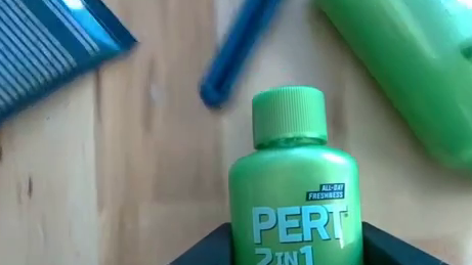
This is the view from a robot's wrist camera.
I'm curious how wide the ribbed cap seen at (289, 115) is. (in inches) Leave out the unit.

0.6

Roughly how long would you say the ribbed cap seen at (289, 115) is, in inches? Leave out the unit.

0.8

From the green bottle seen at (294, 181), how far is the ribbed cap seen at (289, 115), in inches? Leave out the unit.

0.8

